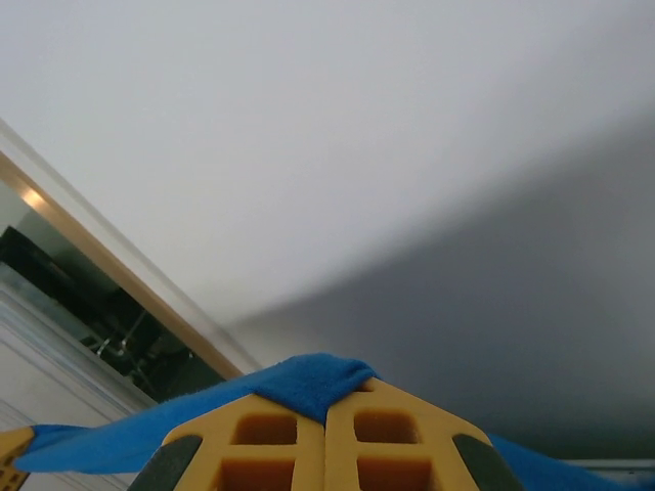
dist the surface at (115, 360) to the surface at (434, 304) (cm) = 378.5
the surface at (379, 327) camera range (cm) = 58.2
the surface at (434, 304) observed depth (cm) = 51.6
